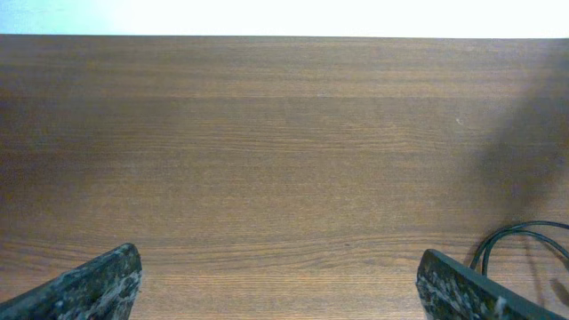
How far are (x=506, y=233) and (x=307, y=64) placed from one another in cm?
40.7

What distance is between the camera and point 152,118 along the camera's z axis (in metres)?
0.468

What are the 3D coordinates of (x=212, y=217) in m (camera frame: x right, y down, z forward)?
(-0.100, 0.079, 0.399)

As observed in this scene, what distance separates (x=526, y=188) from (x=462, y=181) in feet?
0.319

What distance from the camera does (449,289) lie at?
80 millimetres

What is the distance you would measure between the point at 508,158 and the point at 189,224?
497 mm

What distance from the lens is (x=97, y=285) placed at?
0.071 m

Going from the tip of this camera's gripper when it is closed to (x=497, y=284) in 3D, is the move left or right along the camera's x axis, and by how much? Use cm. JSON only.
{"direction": "right", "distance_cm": 5.3}

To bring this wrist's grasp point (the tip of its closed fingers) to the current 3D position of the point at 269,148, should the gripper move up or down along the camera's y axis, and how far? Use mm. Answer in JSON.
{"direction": "up", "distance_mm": 53}

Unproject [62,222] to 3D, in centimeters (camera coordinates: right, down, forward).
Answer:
(-30.4, 8.5, 39.1)

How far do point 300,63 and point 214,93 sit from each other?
16.6 centimetres

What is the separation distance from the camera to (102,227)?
389 millimetres

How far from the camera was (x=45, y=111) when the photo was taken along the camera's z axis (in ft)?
1.541

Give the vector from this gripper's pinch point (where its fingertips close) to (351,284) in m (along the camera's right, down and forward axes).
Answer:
(0.086, 0.124, 0.271)

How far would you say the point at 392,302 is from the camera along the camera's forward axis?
0.359 meters

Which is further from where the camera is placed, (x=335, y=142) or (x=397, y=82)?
(x=397, y=82)

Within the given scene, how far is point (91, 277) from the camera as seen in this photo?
70 mm

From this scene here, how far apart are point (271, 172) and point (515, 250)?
35.3cm

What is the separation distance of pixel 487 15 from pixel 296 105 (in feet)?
1.296

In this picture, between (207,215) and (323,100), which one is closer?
(207,215)

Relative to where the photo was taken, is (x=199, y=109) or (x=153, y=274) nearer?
(x=153, y=274)

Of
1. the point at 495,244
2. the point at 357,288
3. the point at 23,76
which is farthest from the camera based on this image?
the point at 23,76

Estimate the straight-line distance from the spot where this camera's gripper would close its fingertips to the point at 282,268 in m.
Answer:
0.297

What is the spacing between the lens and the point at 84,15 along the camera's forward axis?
0.511m

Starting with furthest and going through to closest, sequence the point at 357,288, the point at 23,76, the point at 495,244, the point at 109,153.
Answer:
the point at 23,76, the point at 109,153, the point at 495,244, the point at 357,288

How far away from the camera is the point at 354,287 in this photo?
365 millimetres

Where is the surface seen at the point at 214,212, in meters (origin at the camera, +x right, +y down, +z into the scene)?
(-0.098, 0.073, 0.403)
